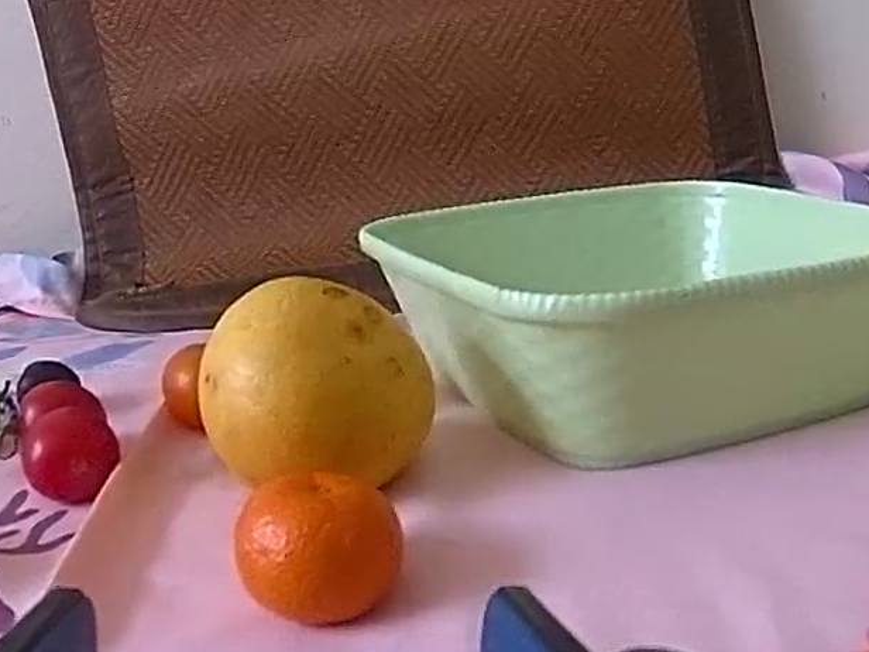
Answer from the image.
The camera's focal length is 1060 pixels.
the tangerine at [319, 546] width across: 3.8 cm
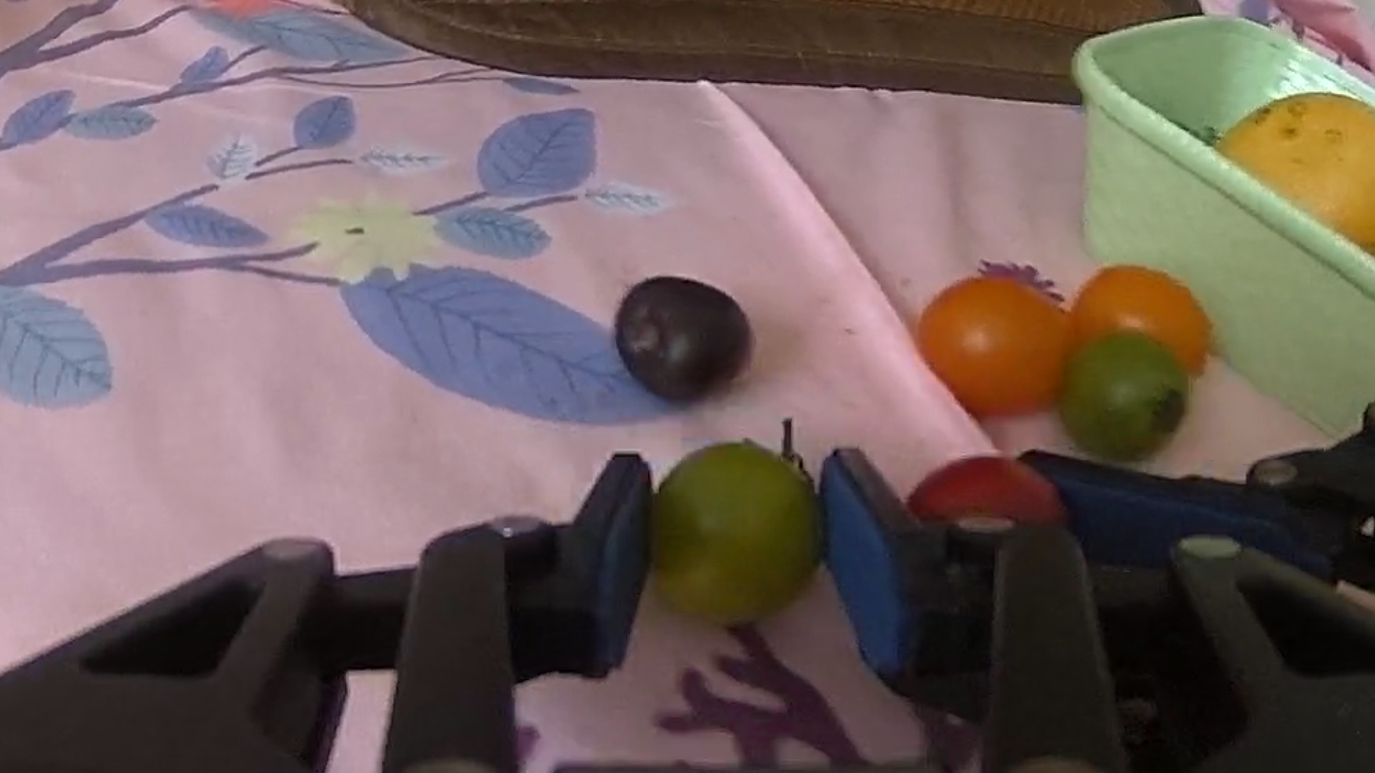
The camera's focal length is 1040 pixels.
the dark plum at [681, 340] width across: 2.7 cm
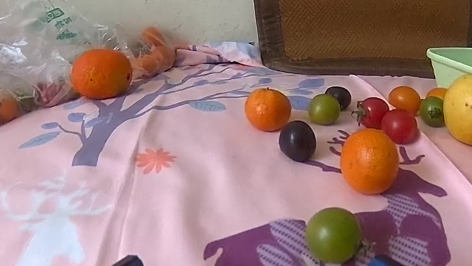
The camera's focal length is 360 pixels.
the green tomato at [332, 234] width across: 2.8 cm
